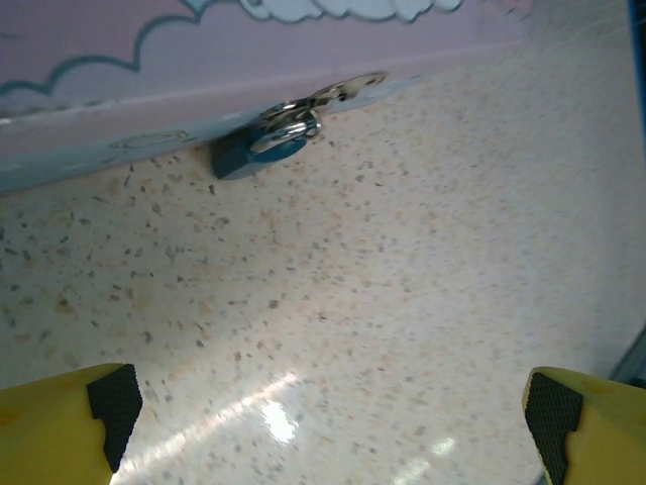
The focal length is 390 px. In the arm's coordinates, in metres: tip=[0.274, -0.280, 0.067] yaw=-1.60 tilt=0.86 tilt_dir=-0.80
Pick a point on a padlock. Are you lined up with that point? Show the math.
Padlock: at (253, 154)
Spot straight below the gripper: (225, 351)
Gap right in the image: about -0.006 m, after correcting for the viewing angle (in raw pixels, the point is right of the landing spot)
Gap up in the image: about 0.063 m
Image right, in the arm's axes = (cos(yaw), sin(yaw)) = (cos(-1.60), sin(-1.60)) = (-0.029, -1.000)
Image up, in the arm's axes = (-sin(yaw), cos(yaw)) = (1.000, -0.029)
Move = gap right * image right + gap up * image up = -0.006 * (-0.029, -1.000) + 0.063 * (1.000, -0.029) = (0.063, 0.004) m
Goal = tip + move = (0.274, -0.280) + (0.063, 0.004) = (0.337, -0.276) m
Length of the move = sqrt(0.063^2 + 0.004^2) = 0.063 m
Lined up (within 0.02 m)? 0.063 >= 0.02, so no
